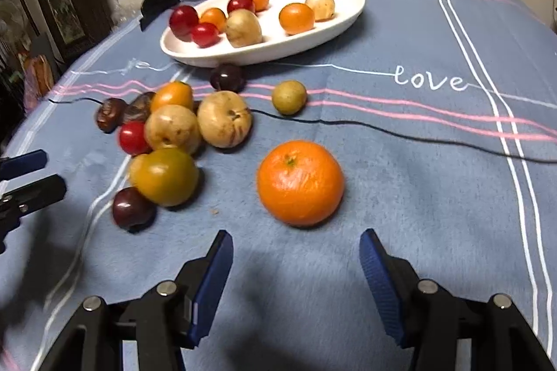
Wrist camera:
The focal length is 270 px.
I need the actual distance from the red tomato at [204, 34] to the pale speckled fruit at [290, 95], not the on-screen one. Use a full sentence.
The distance of the red tomato at [204, 34] from the pale speckled fruit at [290, 95] is about 17.1 cm.

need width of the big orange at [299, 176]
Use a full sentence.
Edge to edge, the big orange at [299, 176] spans 4.5 cm.

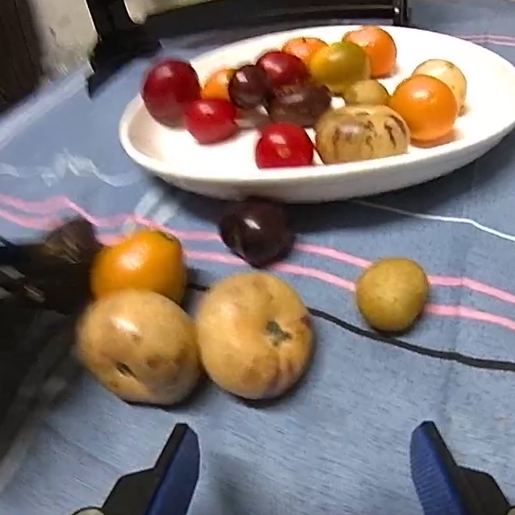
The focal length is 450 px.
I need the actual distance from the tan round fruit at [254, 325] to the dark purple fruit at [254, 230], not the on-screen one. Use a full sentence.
The distance of the tan round fruit at [254, 325] from the dark purple fruit at [254, 230] is about 6.0 cm.

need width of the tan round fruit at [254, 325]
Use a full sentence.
Edge to edge, the tan round fruit at [254, 325] spans 3.8 cm.

